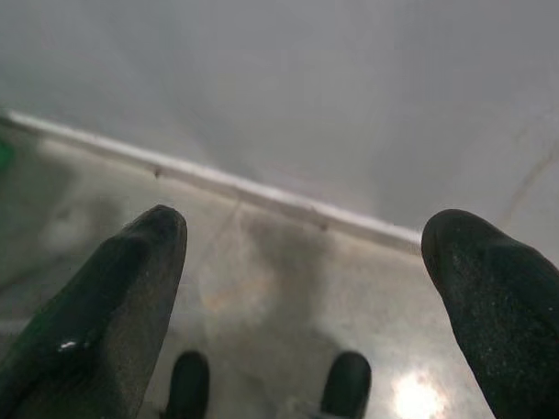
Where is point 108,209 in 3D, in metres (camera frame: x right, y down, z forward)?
(-0.373, 0.000, 0.812)

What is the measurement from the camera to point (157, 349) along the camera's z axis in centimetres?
8.3

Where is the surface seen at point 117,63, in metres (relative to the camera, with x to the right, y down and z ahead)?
(-0.166, -0.149, 0.378)

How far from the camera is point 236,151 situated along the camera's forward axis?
0.505 m

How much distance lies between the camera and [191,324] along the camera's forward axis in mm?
698

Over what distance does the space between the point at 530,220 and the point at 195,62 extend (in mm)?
346

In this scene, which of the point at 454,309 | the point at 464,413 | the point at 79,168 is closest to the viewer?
the point at 454,309

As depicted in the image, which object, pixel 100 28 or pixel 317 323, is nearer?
pixel 100 28

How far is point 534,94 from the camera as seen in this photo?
8.55 inches

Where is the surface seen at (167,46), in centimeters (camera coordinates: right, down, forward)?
(-9.4, -13.7, 31.2)

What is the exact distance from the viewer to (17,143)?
925mm

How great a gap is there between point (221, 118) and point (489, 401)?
38.2 cm

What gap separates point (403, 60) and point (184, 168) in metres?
0.504

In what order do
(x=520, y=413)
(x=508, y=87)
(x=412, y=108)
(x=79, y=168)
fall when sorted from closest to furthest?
(x=520, y=413) < (x=508, y=87) < (x=412, y=108) < (x=79, y=168)

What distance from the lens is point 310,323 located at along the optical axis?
2.166 feet

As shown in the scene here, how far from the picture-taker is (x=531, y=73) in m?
0.204

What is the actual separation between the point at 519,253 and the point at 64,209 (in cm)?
94.0

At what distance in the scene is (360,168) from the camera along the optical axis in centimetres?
40.0

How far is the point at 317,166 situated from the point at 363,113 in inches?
5.94

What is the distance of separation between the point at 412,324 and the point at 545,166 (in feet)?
1.365

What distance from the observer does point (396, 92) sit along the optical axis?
10.20 inches

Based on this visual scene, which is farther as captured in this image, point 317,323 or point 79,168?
point 79,168

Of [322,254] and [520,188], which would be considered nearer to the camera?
[520,188]
